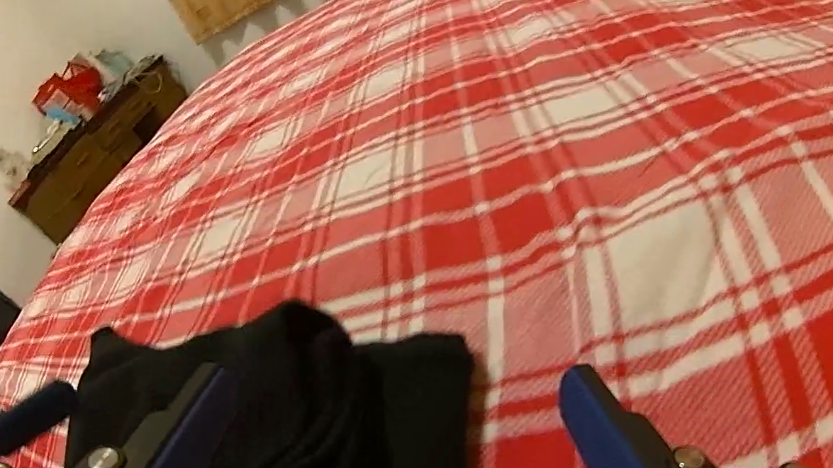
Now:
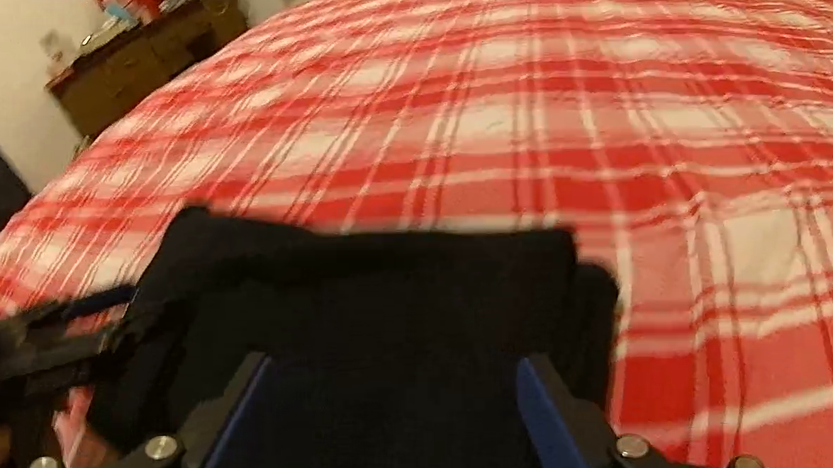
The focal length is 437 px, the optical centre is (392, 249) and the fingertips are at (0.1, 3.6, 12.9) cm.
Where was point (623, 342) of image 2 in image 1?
[492, 422]
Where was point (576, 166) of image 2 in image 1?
[449, 210]
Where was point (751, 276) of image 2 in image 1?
[648, 310]
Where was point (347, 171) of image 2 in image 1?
[245, 259]
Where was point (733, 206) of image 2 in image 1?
[627, 214]
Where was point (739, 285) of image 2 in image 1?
[630, 329]
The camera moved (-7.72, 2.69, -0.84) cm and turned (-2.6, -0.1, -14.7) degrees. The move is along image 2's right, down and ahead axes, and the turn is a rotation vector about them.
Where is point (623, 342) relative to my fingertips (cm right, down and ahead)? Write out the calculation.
Match in image 1: (492, 422)
Lens distortion: too large to triangulate
Estimated depth: about 16.3 cm
Right of the camera: about 9.8 cm
Down from the camera: about 3.9 cm
From the fingertips = (right, down, depth) - fingertips = (9.8, 3.9, 16.3) - (0.1, 3.6, 12.9) = (9.7, 0.3, 3.4) cm
Is that point where the fingertips would close? no
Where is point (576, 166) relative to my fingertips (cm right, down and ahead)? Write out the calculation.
Match in image 1: (449, 210)
Lens distortion: too large to triangulate
Estimated depth: about 25.8 cm
Right of the camera: about 11.8 cm
Down from the camera: about -5.3 cm
From the fingertips = (right, down, depth) - fingertips = (11.8, -5.3, 25.8) - (0.1, 3.6, 12.9) = (11.7, -8.9, 12.9) cm
Is that point where the fingertips would close? no
